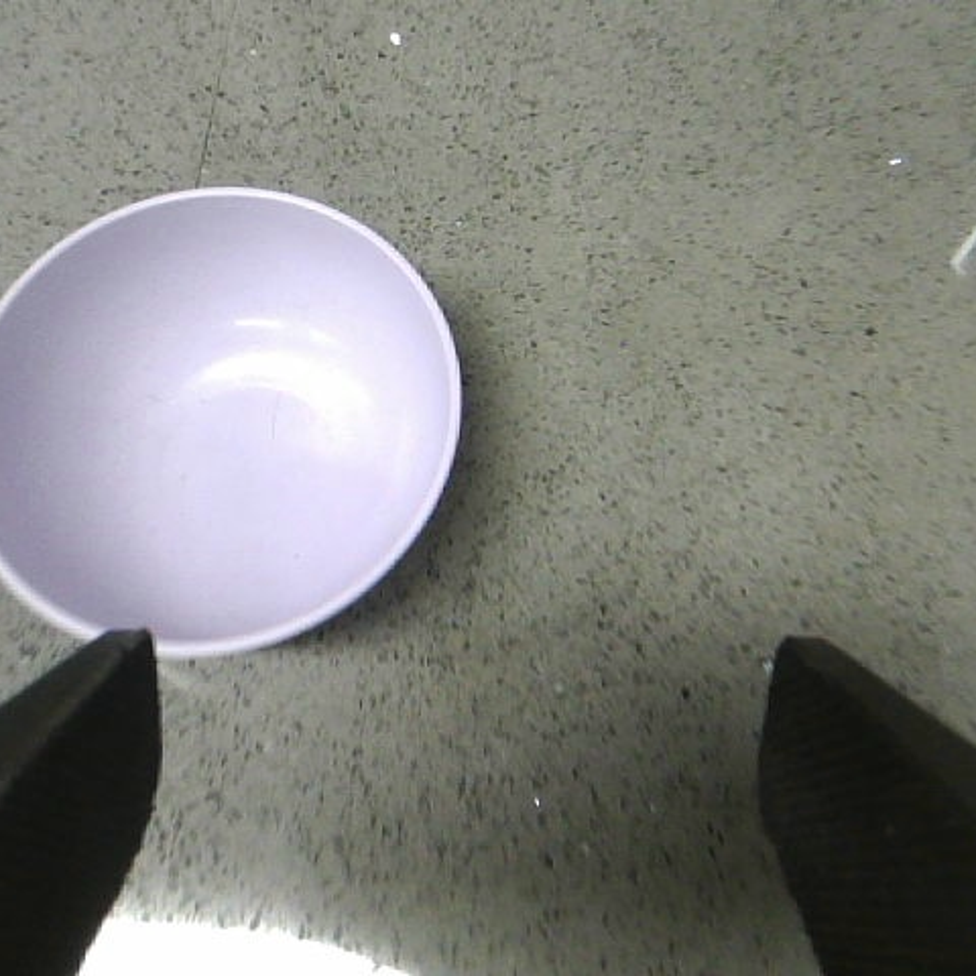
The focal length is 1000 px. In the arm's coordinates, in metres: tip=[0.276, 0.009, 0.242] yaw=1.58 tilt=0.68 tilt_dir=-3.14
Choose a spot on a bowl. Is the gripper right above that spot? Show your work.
Bowl: at (212, 401)
Spot straight below the gripper: (450, 746)
Gap right in the image ≈ -0.076 m
Gap up in the image ≈ 0.103 m
Image right, in the arm's axes = (cos(yaw), sin(yaw)) = (cos(1.58), sin(1.58)) = (-0.009, 1.000)
Image up, in the arm's axes = (-sin(yaw), cos(yaw)) = (-1.000, -0.009)
Move = gap right · image right + gap up · image up = -0.076 · (-0.009, 1.000) + 0.103 · (-1.000, -0.009) = (-0.102, -0.077) m
New position = tip + move = (0.276, 0.009) + (-0.102, -0.077) = (0.174, -0.068) m
Length of the move = √((-0.102)² + (-0.077)²) = 0.128 m
Lined up (within 0.02 m)? 0.128 ≥ 0.02, so no
